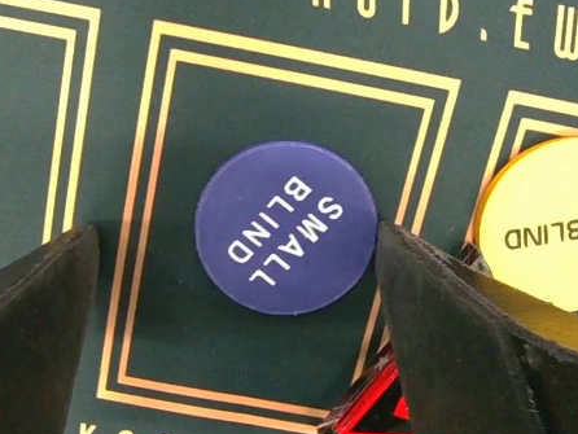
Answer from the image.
In the approach direction, what's the distance between the fingertips and the yellow disc? Tell me briefly. About 0.9 centimetres along the axis.
How far do I shift left or right to line up with the yellow disc? Answer in a sentence. It comes to 8.9 centimetres to the right.
